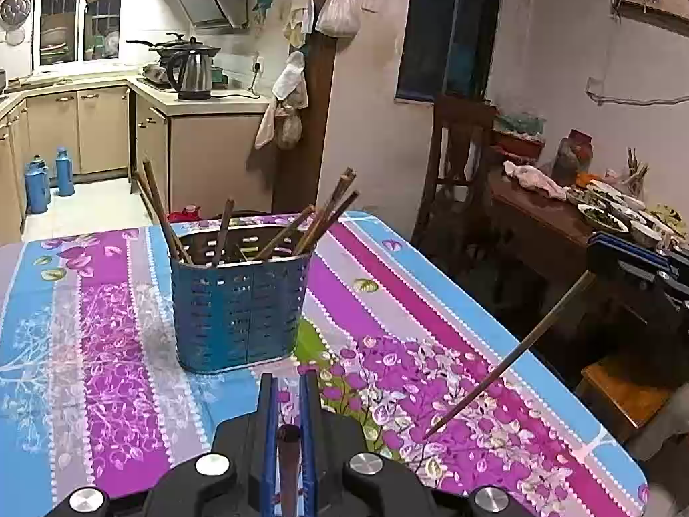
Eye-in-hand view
The spot occupied by the chopstick near (270, 247) is where the blue utensil holder near (237, 314) needs to end up; what move in the camera's left/right, up/down and forward/back directions gets it there? (Unit: millimeters) -> 35 to the right, 69 up and 3 back
Is the blue utensil holder near (237, 314) narrow enough for the jaws at an opening of 300 millimetres? Write 1 for yes and 0 for no. -> 1
